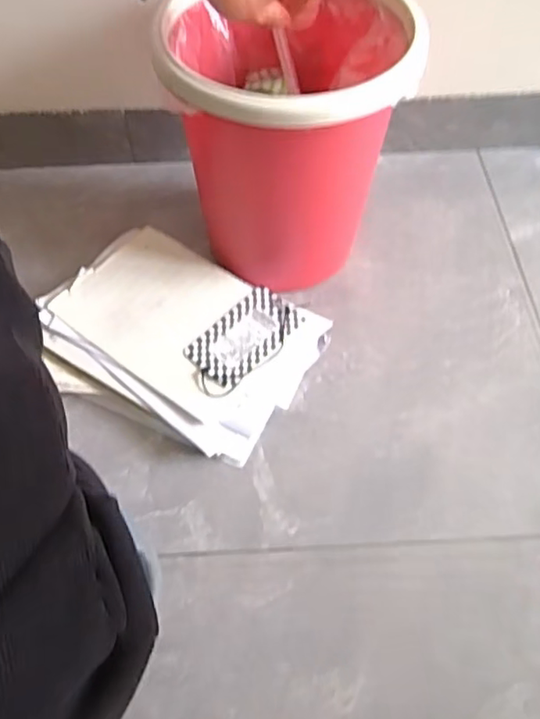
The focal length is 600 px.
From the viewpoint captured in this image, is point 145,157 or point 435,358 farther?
point 145,157

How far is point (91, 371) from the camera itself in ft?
2.231

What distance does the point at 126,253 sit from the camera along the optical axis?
29.93 inches

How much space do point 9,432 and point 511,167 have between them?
32.90 inches

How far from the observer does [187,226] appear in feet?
2.761

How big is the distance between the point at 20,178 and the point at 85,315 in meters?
0.317

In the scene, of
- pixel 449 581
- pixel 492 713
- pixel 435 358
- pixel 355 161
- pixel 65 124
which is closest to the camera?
pixel 492 713

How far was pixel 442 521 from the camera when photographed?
0.618m

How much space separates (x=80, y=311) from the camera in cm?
71.0

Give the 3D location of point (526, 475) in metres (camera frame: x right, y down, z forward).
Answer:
(0.272, 0.126, 0.643)

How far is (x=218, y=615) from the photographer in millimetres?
564

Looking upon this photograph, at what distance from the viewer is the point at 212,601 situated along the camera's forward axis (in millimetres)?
571

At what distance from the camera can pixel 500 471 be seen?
64.7 cm

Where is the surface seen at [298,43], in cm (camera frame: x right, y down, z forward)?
(3.1, -36.1, 70.4)

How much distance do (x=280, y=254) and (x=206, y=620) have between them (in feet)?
1.354

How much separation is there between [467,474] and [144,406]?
1.181 feet

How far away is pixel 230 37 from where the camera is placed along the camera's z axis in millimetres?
688

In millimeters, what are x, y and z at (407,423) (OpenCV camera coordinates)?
(153, 74, 680)

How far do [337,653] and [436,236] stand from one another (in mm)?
548

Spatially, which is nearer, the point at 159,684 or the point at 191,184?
the point at 159,684

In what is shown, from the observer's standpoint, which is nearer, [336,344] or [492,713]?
[492,713]

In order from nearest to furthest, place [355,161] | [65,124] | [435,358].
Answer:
1. [355,161]
2. [435,358]
3. [65,124]

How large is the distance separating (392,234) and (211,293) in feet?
0.906
